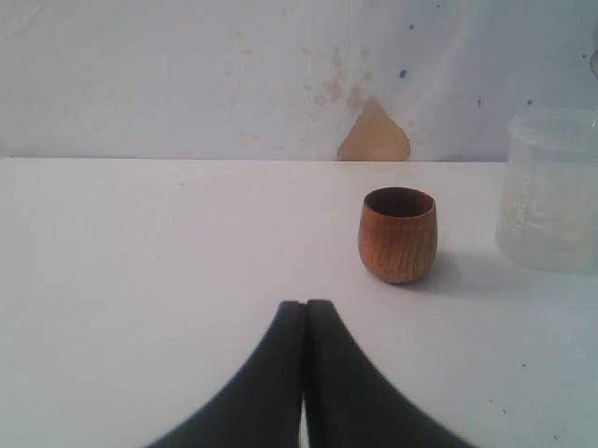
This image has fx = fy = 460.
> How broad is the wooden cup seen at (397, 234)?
7.3 cm
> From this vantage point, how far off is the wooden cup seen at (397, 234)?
41.4 cm
